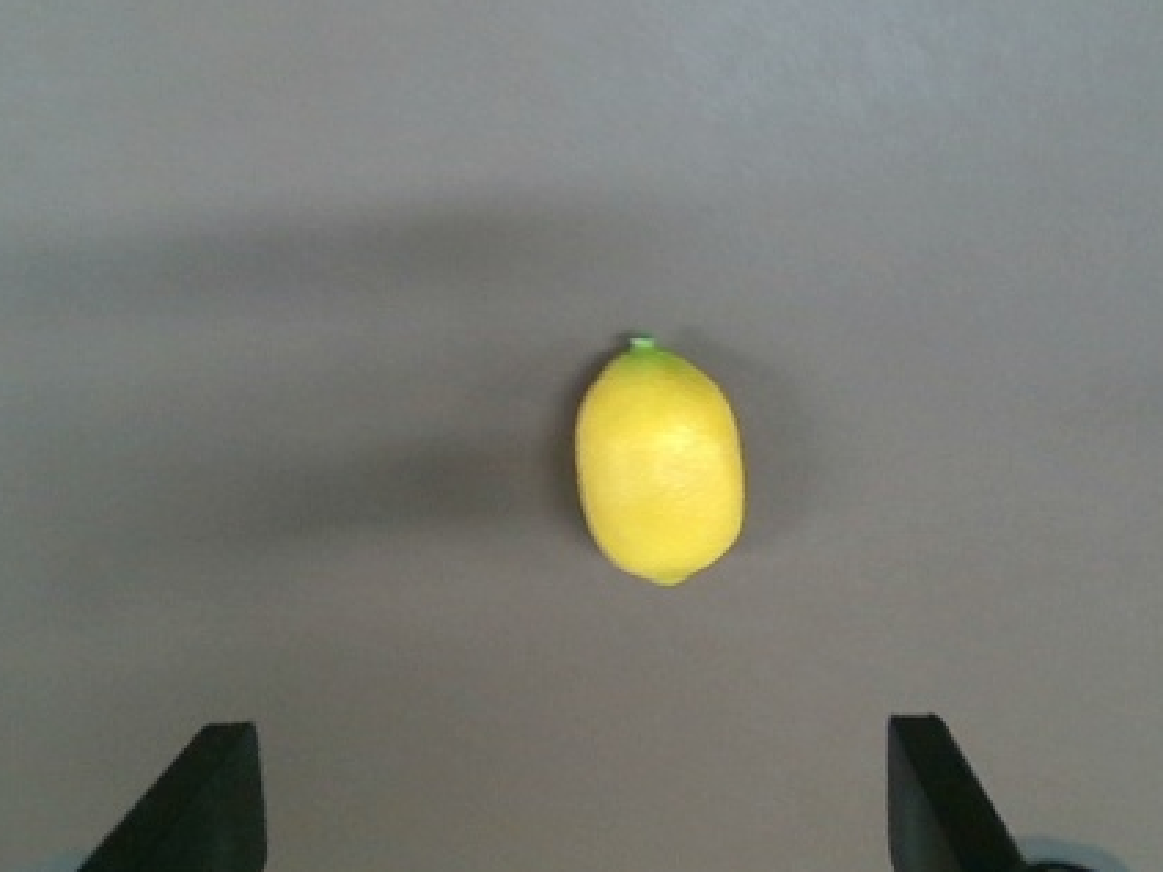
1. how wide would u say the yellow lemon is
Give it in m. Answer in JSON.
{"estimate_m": 0.06}
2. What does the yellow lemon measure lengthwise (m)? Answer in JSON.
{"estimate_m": 0.09}
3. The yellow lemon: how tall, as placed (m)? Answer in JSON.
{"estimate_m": 0.05}
